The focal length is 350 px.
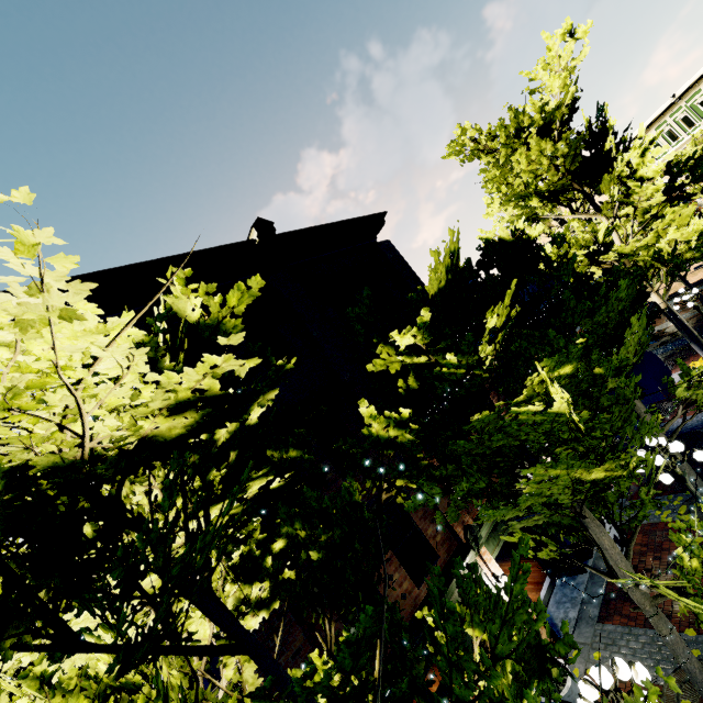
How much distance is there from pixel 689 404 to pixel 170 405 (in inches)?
514

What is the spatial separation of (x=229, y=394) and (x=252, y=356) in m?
1.13

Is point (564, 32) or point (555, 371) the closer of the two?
point (555, 371)

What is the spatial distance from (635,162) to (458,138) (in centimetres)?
749

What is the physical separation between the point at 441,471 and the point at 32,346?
659 centimetres

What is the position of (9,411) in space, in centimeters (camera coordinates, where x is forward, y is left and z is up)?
(164, 160, -28)

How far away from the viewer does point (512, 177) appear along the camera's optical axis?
1736cm

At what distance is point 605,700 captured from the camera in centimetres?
306

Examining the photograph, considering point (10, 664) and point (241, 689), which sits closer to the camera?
point (10, 664)

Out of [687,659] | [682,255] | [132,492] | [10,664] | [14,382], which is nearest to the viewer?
[14,382]

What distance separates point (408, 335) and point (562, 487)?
373cm

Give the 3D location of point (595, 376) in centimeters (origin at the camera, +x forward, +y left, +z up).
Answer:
(634, -441, -45)

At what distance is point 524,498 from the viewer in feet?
20.2

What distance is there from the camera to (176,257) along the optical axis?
27.9 feet

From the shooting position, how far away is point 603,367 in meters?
6.24

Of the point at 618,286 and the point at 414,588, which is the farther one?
the point at 618,286

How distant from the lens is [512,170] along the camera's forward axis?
16797 mm

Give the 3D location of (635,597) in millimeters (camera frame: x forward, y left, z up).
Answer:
(6723, -5431, -4695)

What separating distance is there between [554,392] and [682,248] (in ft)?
51.8

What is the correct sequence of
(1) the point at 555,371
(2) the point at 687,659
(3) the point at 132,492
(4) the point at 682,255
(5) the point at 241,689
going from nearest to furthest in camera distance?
(3) the point at 132,492, (1) the point at 555,371, (2) the point at 687,659, (5) the point at 241,689, (4) the point at 682,255

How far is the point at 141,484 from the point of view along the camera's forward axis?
425 centimetres

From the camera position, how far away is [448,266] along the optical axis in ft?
24.3

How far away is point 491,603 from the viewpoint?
2572 millimetres
